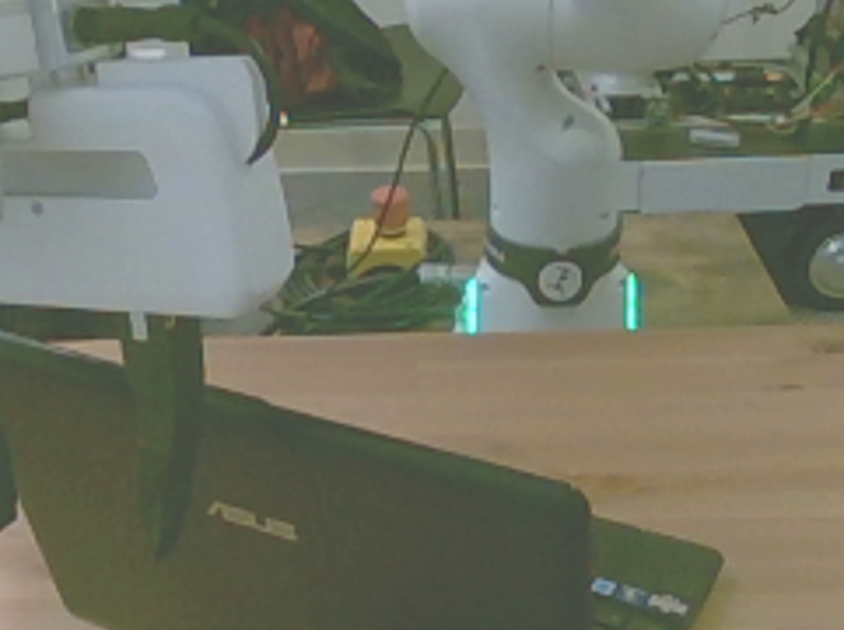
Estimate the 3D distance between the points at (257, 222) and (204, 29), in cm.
5.9
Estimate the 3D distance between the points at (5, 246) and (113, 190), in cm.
5.2
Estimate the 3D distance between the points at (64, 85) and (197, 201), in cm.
5.6
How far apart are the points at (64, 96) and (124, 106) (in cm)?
2.3
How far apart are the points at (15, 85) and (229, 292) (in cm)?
9.4
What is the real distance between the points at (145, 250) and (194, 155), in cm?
3.8
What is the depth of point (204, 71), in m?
0.412
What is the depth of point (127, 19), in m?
0.416
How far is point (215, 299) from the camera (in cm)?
42.6
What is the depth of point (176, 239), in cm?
42.4
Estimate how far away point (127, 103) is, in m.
0.412
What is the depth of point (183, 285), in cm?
42.9
